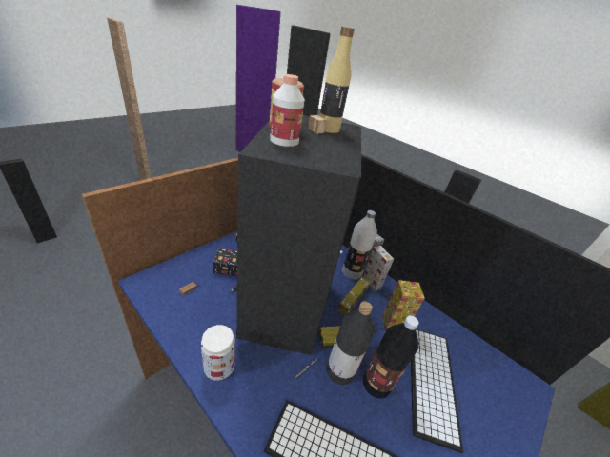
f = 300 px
range the jar at <218, 352> to the block at <316, 124>:
0.64 m
the jar at <218, 352> distance from lens:
0.78 m
camera-to-block at <316, 124> distance:
0.76 m
est. distance the bottle at <351, 345> to point <262, 329>:
0.29 m
farther item, the bottle at <351, 345> vs point <364, 261>:
point <364, 261>
